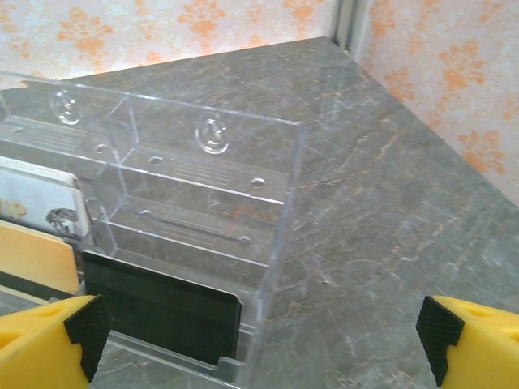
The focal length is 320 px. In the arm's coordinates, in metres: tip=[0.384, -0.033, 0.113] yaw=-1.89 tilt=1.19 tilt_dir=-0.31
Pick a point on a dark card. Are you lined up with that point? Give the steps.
Dark card: at (163, 308)
Going straight down, the gripper lands at: (269, 383)
Offset right in the image ≈ -0.051 m
Offset up in the image ≈ 0.025 m
Image right, in the arm's axes = (cos(yaw), sin(yaw)) = (cos(-1.89), sin(-1.89)) = (-0.314, -0.949)
Image up, in the arm's axes = (-sin(yaw), cos(yaw)) = (0.949, -0.314)
Move = offset right · image right + offset up · image up = -0.051 · (-0.314, -0.949) + 0.025 · (0.949, -0.314) = (0.040, 0.041) m
Target = tip + move = (0.384, -0.033) + (0.040, 0.041) = (0.424, 0.008) m
Length of the move = √(0.040² + 0.041²) = 0.057 m
Lined up (within 0.02 m)? 0.057 ≥ 0.02, so no
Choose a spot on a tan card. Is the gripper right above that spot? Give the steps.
Tan card: at (32, 259)
Going straight down, the gripper lands at: (269, 383)
Offset right in the image ≈ -0.132 m
Offset up in the image ≈ 0.054 m
Image right, in the arm's axes = (cos(yaw), sin(yaw)) = (cos(-1.89), sin(-1.89)) = (-0.314, -0.949)
Image up, in the arm's axes = (-sin(yaw), cos(yaw)) = (0.949, -0.314)
Move = offset right · image right + offset up · image up = -0.132 · (-0.314, -0.949) + 0.054 · (0.949, -0.314) = (0.093, 0.108) m
Target = tip + move = (0.384, -0.033) + (0.093, 0.108) = (0.477, 0.075) m
Length of the move = √(0.093² + 0.108²) = 0.143 m
Lined up (within 0.02 m)? 0.143 ≥ 0.02, so no
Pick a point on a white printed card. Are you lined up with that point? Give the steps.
White printed card: at (36, 203)
Going straight down, the gripper lands at: (269, 383)
Offset right in the image ≈ -0.123 m
Offset up in the image ≈ 0.073 m
Image right, in the arm's axes = (cos(yaw), sin(yaw)) = (cos(-1.89), sin(-1.89)) = (-0.314, -0.949)
Image up, in the arm's axes = (-sin(yaw), cos(yaw)) = (0.949, -0.314)
Move = offset right · image right + offset up · image up = -0.123 · (-0.314, -0.949) + 0.073 · (0.949, -0.314) = (0.108, 0.094) m
Target = tip + move = (0.384, -0.033) + (0.108, 0.094) = (0.492, 0.061) m
Length of the move = √(0.108² + 0.094²) = 0.143 m
Lined up (within 0.02 m)? 0.143 ≥ 0.02, so no
